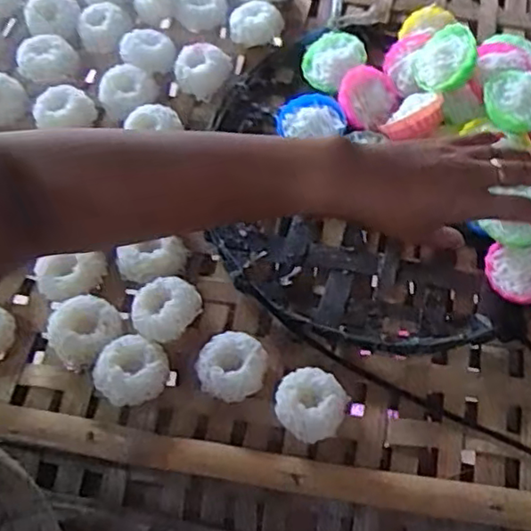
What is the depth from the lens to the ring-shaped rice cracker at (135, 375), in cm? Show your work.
Opposite edges: (91, 372), (170, 372)
Actual span across the view: about 5.9 cm
Span in pixels = 170 - 91 = 79 px
Focal length: about 630 px
Distance = focal length * actual span / span in pixels = 630 * 5.9 / 79 = 47.1 cm
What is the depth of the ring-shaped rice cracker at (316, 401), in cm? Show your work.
Opposite edges: (311, 367), (311, 444)
Actual span across the view: about 5.8 cm
Span in pixels = 444 - 367 = 77 px
Distance = focal length * actual span / span in pixels = 630 * 5.8 / 77 = 47.5 cm
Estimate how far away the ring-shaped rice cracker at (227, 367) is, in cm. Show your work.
Opposite edges: (195, 367), (268, 367)
Actual span across the view: about 5.6 cm
Span in pixels = 268 - 195 = 73 px
Distance = focal length * actual span / span in pixels = 630 * 5.6 / 73 = 48.3 cm
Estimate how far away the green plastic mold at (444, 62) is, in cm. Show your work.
Opposite edges: (447, 25), (447, 93)
Actual span across the view: about 6.1 cm
Span in pixels = 93 - 25 = 68 px
Distance = focal length * actual span / span in pixels = 630 * 6.1 / 68 = 56.5 cm
